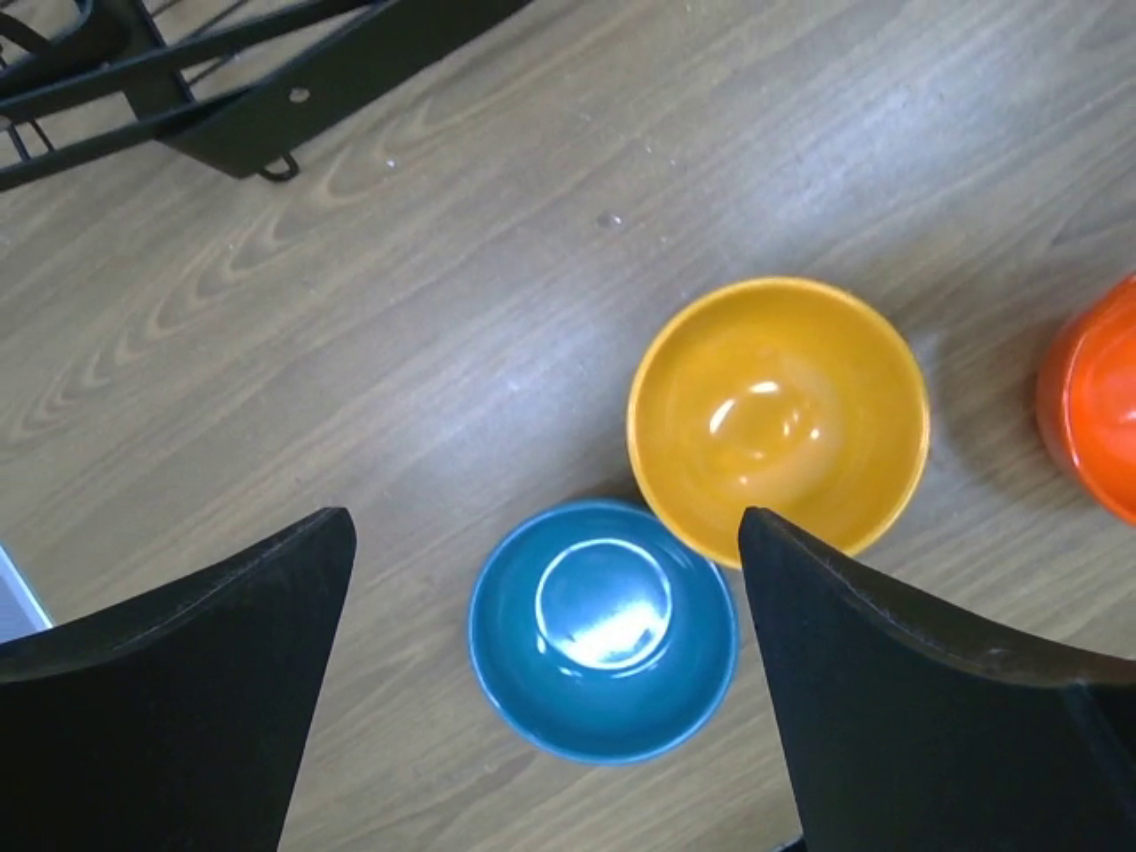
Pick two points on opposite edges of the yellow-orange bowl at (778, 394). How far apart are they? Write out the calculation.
Real span ≈ 11.1 cm
Edges: (627, 435), (927, 404)
Apparent span = √((927 - 627)² + (435 - 404)²) = 302 px
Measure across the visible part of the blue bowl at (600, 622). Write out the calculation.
Real span ≈ 11.6 cm
Edges: (495, 552), (706, 720)
Apparent span = √((706 - 495)² + (720 - 552)²) = 270 px
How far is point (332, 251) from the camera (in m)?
0.34
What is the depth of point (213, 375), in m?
0.35
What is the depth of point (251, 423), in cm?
35.1
